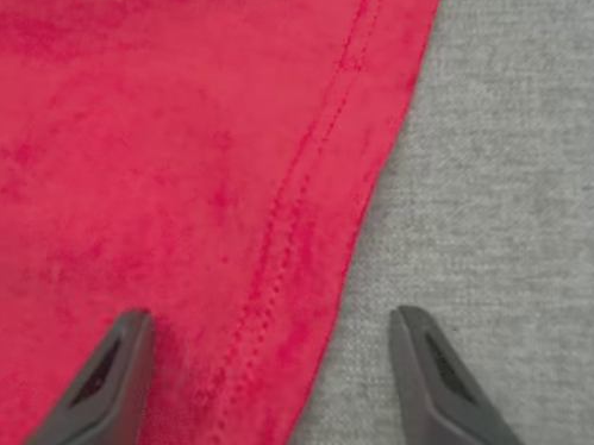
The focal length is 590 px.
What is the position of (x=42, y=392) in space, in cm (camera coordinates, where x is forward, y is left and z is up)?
(9.9, 4.4, -2.9)

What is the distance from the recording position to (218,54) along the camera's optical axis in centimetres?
11.9

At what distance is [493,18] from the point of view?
0.120 metres

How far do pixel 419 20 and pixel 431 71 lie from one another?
0.43 inches

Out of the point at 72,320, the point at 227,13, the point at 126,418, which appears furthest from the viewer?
the point at 227,13

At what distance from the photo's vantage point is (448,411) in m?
0.078

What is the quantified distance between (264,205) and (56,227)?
3.9 cm

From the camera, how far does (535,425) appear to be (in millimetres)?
89

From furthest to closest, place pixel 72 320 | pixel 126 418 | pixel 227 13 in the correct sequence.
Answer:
1. pixel 227 13
2. pixel 72 320
3. pixel 126 418

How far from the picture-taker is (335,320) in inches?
3.83

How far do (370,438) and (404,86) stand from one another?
0.209ft

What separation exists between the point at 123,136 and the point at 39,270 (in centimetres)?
3.0

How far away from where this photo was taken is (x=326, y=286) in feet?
0.323

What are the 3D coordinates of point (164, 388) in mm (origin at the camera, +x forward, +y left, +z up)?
(96, 22, -28)

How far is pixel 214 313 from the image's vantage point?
0.099m

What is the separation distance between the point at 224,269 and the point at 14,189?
4.5 cm

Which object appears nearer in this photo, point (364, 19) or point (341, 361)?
point (341, 361)

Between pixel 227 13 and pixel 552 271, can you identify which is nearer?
pixel 552 271

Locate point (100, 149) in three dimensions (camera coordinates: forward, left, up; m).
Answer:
(0.112, 0.038, 0.014)

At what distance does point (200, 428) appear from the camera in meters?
0.093

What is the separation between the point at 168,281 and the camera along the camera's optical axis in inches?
4.02

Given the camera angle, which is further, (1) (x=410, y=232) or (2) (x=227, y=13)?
(2) (x=227, y=13)

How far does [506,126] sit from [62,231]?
84mm
